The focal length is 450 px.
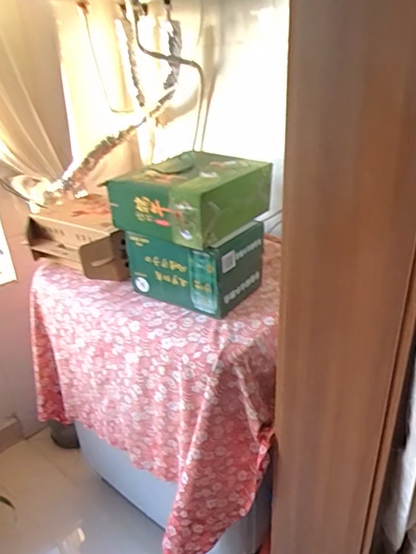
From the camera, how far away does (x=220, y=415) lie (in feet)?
3.161

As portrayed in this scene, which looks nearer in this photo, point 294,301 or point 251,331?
point 294,301

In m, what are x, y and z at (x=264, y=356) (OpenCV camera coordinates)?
(0.126, 0.177, 0.978)

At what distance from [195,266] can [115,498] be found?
4.002 ft

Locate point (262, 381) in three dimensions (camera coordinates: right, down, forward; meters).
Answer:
(0.124, 0.239, 1.002)

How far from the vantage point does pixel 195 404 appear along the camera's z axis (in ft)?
3.211

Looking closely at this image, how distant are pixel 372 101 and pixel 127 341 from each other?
73.4 centimetres

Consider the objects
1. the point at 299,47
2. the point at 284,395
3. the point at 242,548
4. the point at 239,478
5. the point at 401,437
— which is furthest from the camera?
the point at 242,548

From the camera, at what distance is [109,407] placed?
1.252 m

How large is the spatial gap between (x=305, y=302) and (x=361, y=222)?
0.170 metres

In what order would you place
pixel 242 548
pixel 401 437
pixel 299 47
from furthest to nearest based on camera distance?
pixel 242 548, pixel 401 437, pixel 299 47

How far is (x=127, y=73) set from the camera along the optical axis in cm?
137.1

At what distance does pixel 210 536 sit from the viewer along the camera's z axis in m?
1.081

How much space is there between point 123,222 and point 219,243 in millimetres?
230

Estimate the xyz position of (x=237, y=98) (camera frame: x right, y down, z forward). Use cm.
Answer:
(9.7, -57.7, 148.9)

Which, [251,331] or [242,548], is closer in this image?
[251,331]

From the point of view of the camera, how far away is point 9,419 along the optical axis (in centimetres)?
181.1

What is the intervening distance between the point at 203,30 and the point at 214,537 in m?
1.360

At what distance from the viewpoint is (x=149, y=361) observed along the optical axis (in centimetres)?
104.4

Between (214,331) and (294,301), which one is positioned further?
(214,331)

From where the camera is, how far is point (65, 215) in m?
1.324

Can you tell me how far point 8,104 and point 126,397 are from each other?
1.090m

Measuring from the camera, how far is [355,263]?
702 millimetres
